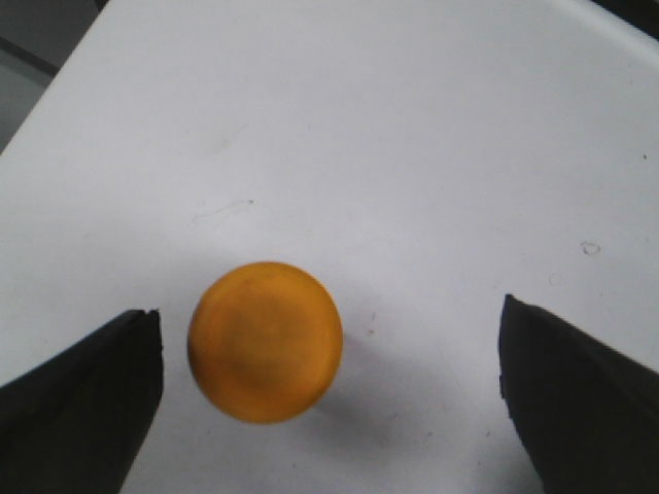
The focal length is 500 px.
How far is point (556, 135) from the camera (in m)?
0.24
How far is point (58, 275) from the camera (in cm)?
18.8
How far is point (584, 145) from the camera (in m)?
0.24
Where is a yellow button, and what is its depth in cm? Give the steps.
Position in the image: (264, 337)
Opposite edges: (265, 262), (265, 422)
Span in the image = 422 - 262 = 160 px
Real span ~ 3.9 cm
Distance = focal length * real span / span in the image = 500 * 3.9 / 160 = 12.2 cm
